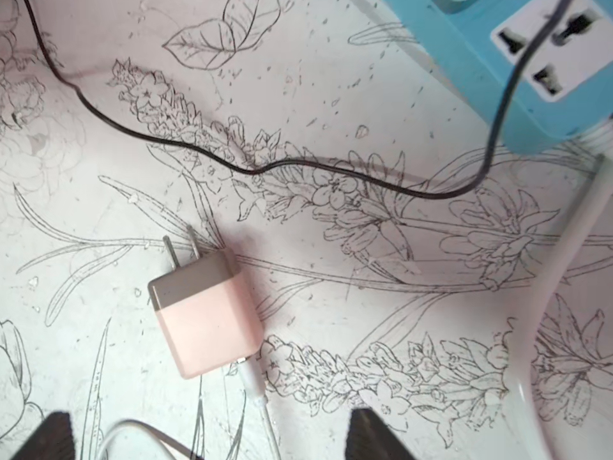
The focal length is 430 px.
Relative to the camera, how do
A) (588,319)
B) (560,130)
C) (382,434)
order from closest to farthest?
1. (382,434)
2. (560,130)
3. (588,319)

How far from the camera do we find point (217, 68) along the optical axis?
21.6 cm

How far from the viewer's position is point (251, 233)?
0.708 ft

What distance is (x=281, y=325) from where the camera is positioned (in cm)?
21.6

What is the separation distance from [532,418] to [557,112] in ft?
0.361

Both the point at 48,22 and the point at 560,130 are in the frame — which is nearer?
the point at 560,130

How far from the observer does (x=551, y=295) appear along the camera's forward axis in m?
0.212

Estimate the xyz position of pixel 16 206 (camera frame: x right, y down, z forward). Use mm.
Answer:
(-168, -12, 219)

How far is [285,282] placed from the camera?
0.707 feet

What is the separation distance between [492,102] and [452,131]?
2.1 cm

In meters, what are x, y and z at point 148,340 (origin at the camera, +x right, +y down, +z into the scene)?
(-0.083, 0.054, 0.217)

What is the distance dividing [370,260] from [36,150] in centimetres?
19.1

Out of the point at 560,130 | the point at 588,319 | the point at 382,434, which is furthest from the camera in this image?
the point at 588,319

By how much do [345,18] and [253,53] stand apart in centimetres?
4.8

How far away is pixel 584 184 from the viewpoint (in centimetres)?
21.2

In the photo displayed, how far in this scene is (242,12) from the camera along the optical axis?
0.706ft

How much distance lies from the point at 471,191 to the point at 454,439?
0.101 m

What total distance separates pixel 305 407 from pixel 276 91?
0.143 m

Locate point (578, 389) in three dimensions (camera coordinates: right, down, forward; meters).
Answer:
(0.106, 0.059, 0.212)

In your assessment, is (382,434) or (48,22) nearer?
(382,434)

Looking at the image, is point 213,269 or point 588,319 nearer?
point 213,269

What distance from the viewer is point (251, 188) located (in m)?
0.216

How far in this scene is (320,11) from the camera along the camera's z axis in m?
0.214
